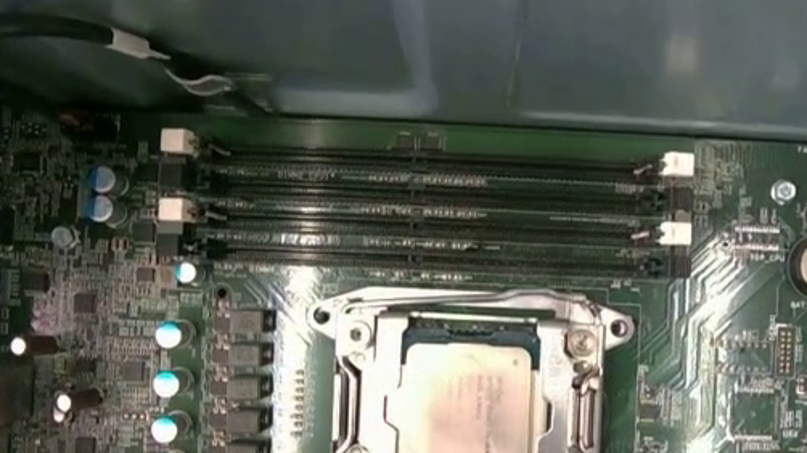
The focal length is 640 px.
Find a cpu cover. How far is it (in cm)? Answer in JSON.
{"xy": [581, 418], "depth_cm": 19.7}
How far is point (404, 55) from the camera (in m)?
0.158
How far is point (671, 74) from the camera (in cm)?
16.1
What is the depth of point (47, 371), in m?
0.198
